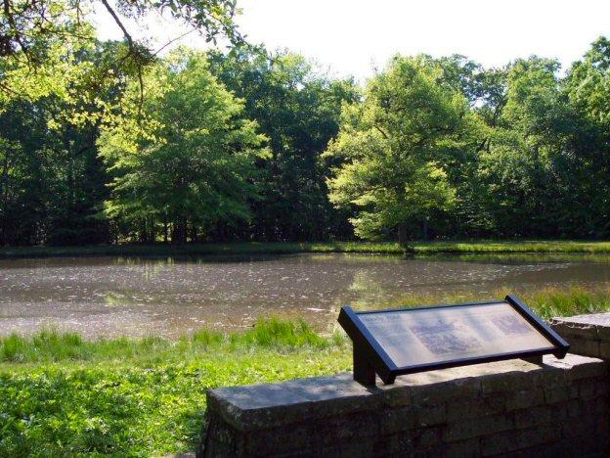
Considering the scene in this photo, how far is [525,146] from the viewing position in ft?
126

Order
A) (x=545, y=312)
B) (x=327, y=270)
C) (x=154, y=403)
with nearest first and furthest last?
(x=154, y=403) < (x=545, y=312) < (x=327, y=270)

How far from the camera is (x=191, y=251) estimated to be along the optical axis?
34661mm

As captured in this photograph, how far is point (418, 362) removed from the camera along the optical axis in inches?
150

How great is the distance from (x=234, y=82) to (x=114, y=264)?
64.9 ft

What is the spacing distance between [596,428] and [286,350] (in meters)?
4.87

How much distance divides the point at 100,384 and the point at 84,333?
5.56 meters

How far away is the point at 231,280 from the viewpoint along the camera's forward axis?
19986 mm

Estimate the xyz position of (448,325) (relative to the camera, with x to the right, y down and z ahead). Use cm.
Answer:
(94, 63, 422)

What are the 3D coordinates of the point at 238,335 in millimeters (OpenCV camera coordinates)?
(-1065, 1687, 10227)

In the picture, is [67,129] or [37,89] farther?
[67,129]

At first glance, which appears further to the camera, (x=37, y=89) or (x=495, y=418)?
(x=37, y=89)

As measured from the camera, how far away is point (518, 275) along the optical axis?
1999cm

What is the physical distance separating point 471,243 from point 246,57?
2014 centimetres

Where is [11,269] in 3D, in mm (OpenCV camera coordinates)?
(-11514, 1590, 25212)

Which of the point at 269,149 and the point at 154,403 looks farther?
the point at 269,149

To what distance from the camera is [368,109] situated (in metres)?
32.2

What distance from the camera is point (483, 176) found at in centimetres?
3977

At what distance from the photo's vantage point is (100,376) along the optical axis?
21.5 ft

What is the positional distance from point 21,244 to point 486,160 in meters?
29.1

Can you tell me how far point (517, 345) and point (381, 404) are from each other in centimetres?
113

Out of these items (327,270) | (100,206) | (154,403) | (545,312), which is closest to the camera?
(154,403)

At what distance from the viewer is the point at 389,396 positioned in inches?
147
